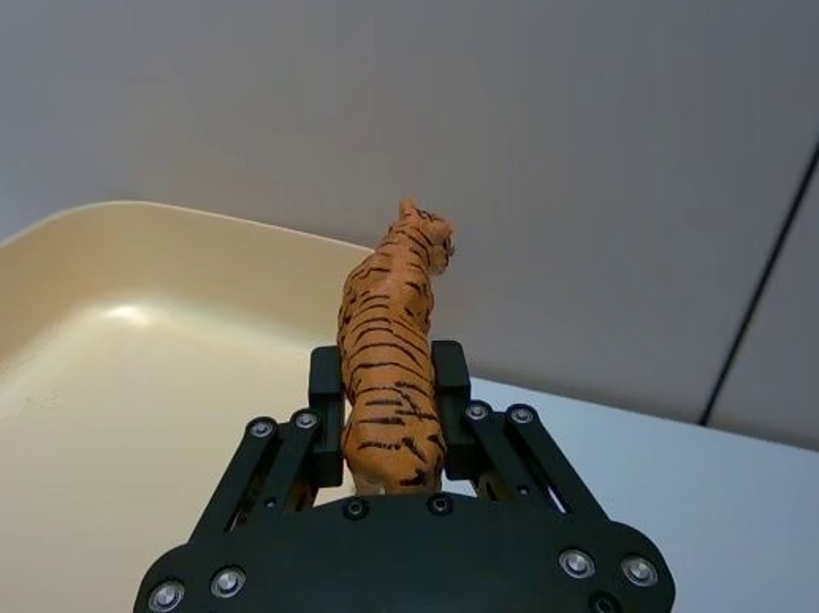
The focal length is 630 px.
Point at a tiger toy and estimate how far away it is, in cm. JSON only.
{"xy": [393, 442], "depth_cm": 14.2}
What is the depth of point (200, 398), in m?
0.363
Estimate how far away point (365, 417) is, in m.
0.146
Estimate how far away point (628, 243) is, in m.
0.327
